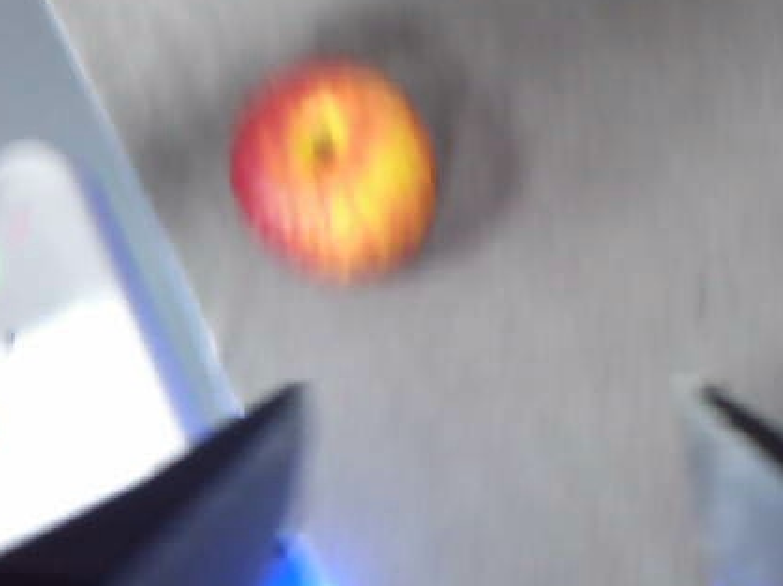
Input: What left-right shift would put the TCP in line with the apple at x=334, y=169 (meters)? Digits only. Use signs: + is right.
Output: -0.060
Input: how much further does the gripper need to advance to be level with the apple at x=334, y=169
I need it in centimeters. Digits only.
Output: 17.5
